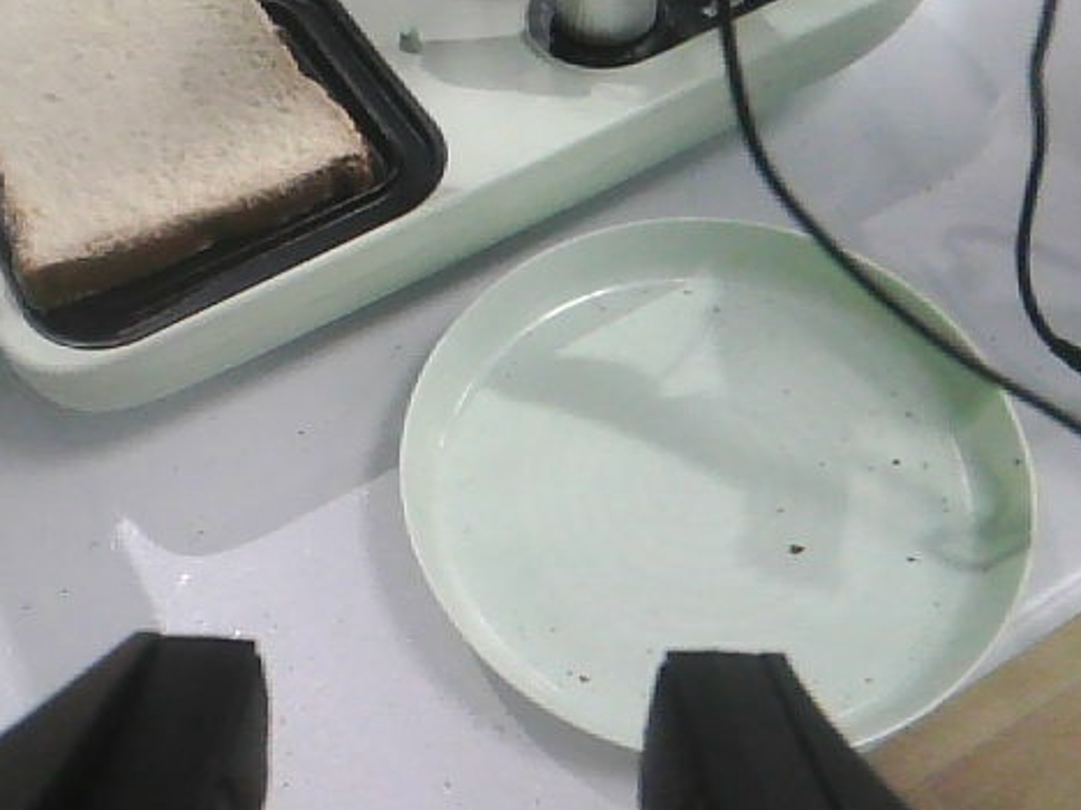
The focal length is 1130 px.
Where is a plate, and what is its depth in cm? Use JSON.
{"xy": [680, 444], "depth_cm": 36.0}
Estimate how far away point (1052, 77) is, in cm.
43.6
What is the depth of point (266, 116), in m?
0.345
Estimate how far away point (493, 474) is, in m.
0.357
